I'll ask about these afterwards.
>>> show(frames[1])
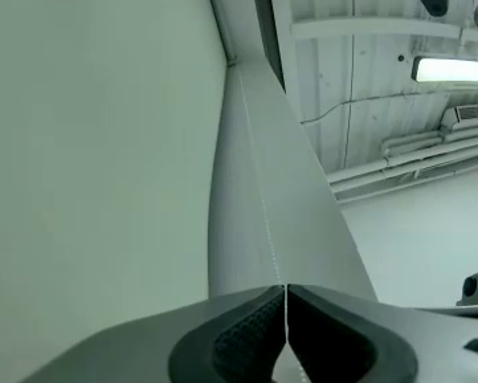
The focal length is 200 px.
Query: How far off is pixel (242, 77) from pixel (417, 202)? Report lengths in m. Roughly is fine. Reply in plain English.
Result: Just about 2.4 m.
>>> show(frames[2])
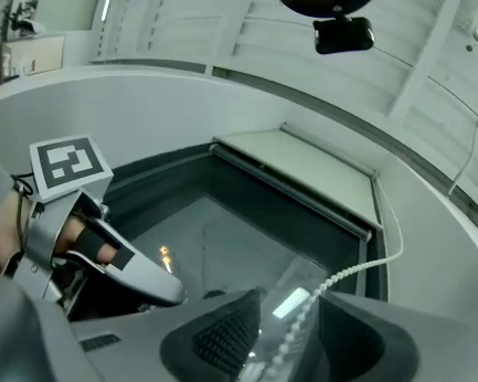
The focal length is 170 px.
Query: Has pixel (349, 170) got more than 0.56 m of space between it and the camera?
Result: Yes.
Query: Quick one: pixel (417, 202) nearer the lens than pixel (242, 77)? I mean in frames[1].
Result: No.
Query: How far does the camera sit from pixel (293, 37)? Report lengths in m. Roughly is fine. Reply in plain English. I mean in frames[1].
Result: 1.0 m or so.
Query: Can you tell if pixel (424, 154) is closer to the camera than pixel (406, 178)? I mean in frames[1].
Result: Yes.
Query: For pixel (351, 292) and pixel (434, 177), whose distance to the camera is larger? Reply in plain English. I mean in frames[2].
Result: It's pixel (434, 177).
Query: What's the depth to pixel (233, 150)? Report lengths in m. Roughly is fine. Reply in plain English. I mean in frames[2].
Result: Roughly 0.7 m.
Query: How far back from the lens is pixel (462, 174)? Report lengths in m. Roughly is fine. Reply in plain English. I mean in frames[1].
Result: Pixel (462, 174) sits about 1.7 m away.
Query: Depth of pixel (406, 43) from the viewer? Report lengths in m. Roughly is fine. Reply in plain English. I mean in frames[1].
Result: Close to 1.0 m.
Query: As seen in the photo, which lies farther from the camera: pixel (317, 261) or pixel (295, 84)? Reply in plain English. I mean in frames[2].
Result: Pixel (295, 84), by depth.
